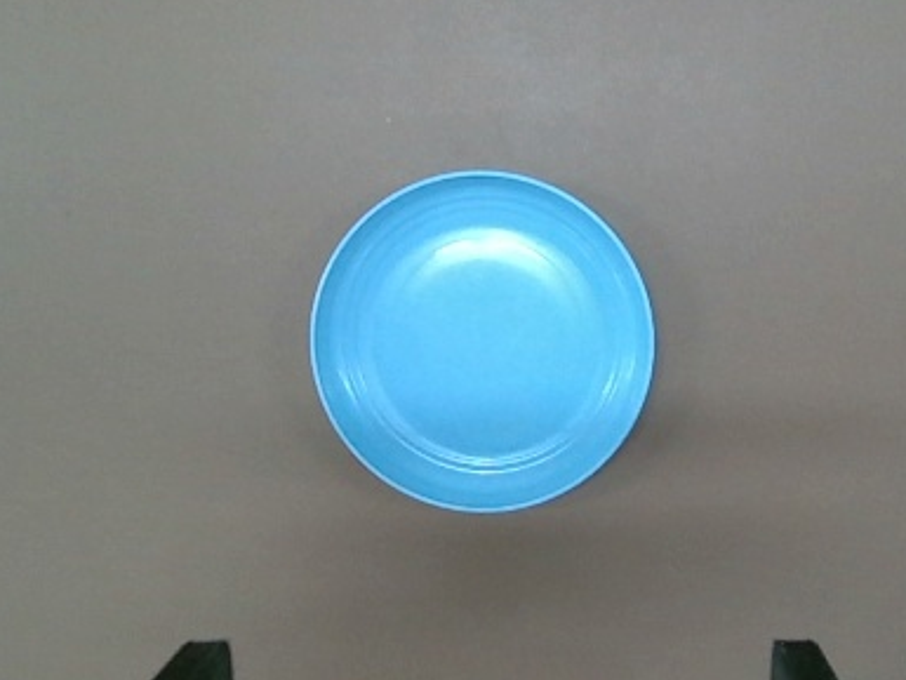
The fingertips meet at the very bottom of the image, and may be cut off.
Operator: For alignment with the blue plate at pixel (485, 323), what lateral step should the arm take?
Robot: 0.036 m to the left.
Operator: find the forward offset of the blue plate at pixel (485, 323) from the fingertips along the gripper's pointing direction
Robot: Approx. 0.381 m.
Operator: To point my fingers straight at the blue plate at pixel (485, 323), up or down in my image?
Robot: Up.
